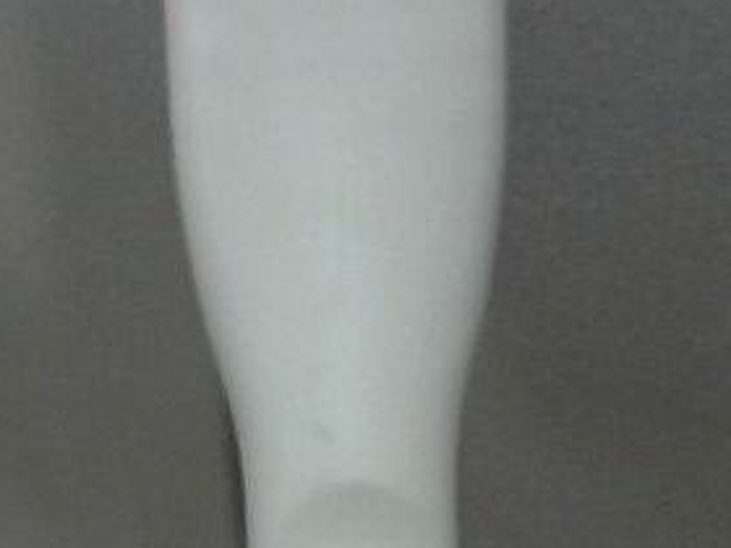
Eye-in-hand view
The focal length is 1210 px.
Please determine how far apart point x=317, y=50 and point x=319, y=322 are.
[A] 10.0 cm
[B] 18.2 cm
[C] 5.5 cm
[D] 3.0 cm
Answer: D
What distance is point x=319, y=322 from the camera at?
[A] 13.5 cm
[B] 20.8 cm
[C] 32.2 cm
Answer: A
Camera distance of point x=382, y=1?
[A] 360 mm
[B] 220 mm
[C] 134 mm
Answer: C
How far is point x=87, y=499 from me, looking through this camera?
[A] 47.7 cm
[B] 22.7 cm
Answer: B
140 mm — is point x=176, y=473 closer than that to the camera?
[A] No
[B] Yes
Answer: A
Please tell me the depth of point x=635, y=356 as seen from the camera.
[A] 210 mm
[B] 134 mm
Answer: A
